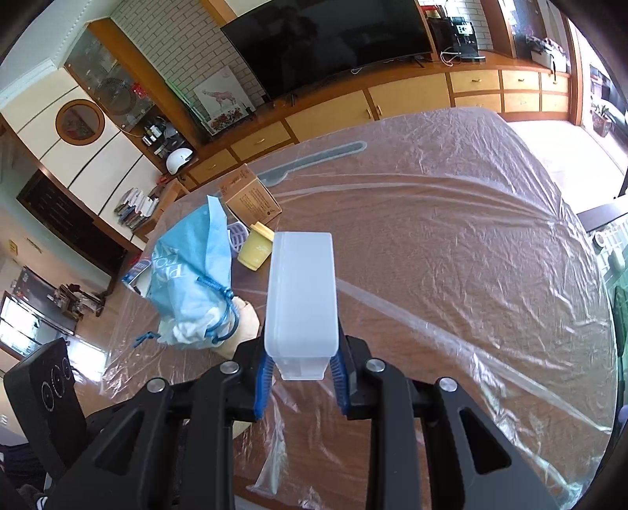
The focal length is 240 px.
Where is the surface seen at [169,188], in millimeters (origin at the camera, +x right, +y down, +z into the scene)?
(-1110, -635, 1727)

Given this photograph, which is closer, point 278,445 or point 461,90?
point 278,445

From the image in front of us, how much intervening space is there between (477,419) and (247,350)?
81mm

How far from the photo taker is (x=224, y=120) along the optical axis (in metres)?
1.640

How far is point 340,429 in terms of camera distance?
0.433 ft

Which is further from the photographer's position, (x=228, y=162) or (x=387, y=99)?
(x=228, y=162)

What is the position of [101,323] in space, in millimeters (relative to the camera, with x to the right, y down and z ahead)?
(-2767, 803, 2397)

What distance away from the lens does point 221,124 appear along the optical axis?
166.5cm

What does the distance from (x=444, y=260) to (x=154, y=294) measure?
244 mm

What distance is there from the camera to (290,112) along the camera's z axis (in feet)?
4.495

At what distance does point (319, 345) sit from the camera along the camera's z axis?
0.246 ft

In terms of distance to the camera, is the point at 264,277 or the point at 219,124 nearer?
the point at 264,277

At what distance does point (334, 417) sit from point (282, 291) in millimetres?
111

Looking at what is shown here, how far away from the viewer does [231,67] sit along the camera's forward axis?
142.4 cm

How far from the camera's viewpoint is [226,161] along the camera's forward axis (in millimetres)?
1698

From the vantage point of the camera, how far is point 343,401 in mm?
66

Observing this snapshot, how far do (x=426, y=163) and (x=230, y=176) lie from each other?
0.224m

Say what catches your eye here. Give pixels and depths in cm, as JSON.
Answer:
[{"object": "white floss case", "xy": [300, 297], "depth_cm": 8.4}]
